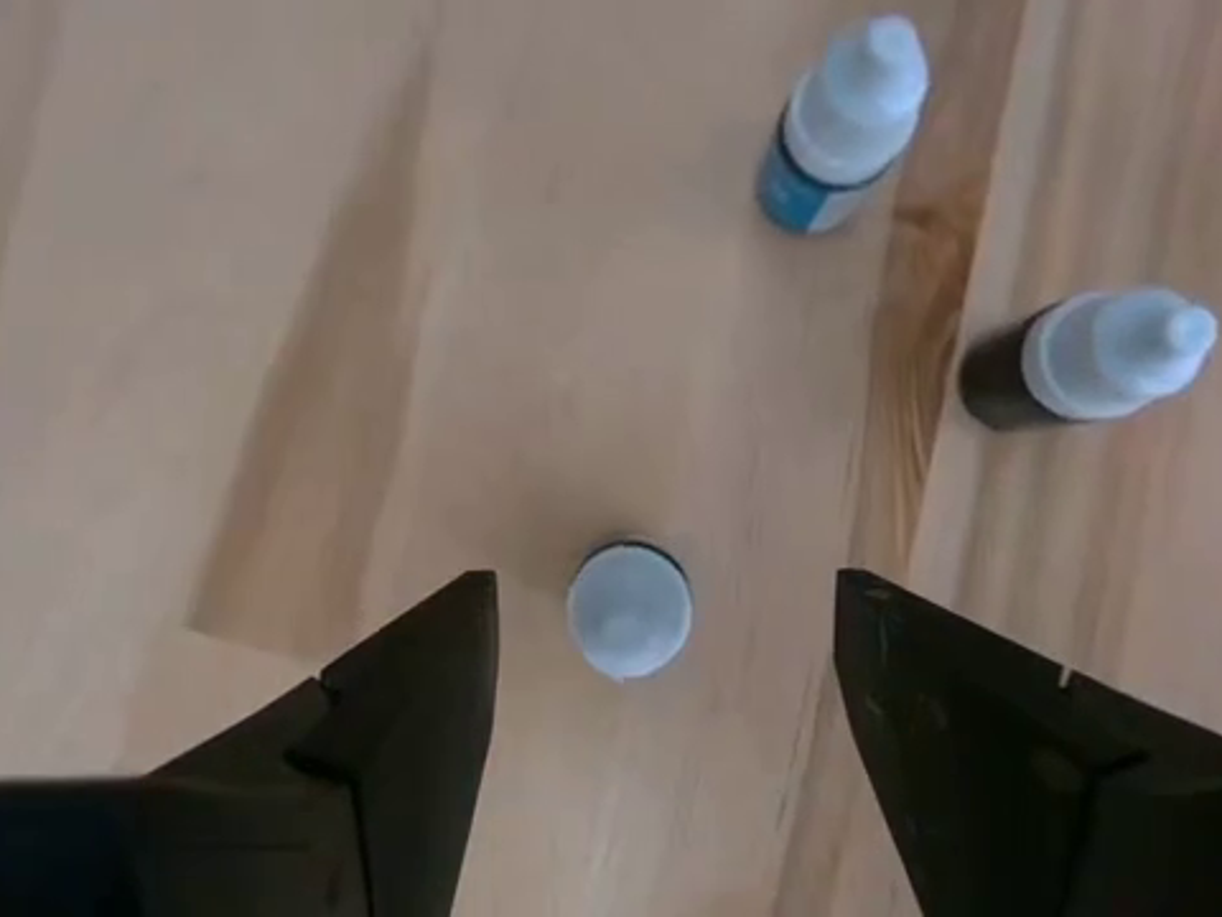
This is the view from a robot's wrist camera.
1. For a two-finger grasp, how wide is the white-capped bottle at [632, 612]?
Roughly 17 mm.
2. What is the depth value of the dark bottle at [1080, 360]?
109 mm, roughly.
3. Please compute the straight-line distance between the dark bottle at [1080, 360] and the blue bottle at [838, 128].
45 mm or so.
